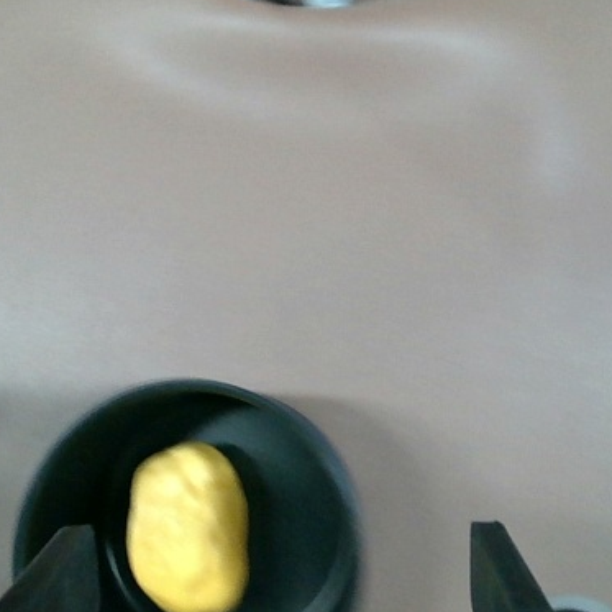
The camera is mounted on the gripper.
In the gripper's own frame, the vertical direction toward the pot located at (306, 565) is down.
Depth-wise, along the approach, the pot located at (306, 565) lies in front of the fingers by 0.19 m.
